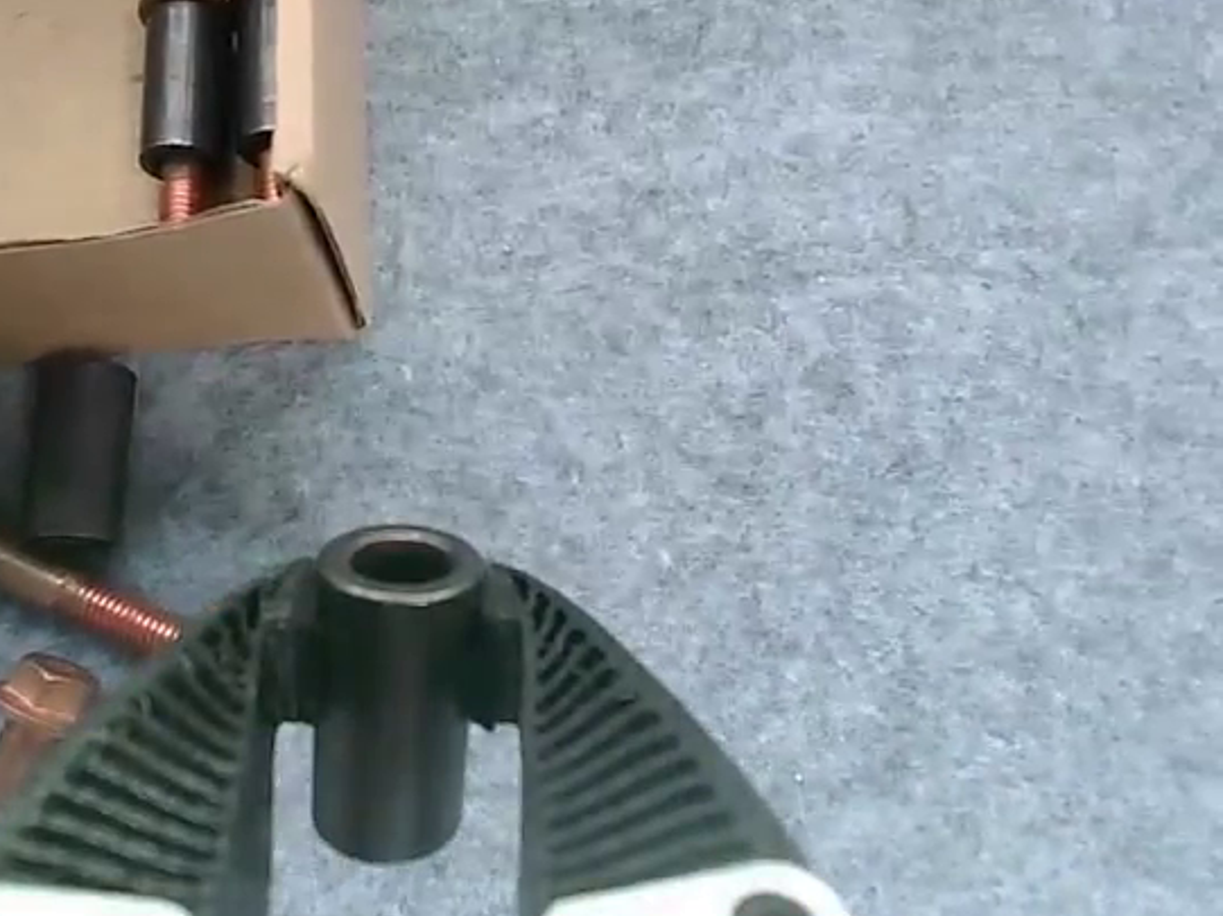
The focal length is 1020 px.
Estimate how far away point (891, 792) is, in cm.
18.4
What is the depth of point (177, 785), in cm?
8.8
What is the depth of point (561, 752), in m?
0.094
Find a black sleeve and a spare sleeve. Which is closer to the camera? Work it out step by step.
Black sleeve: pixel (385, 758), depth ≈ 11.7 cm
Spare sleeve: pixel (77, 458), depth ≈ 19.1 cm
Compare the depths: 11.7 < 19.1
Closer to the camera: black sleeve
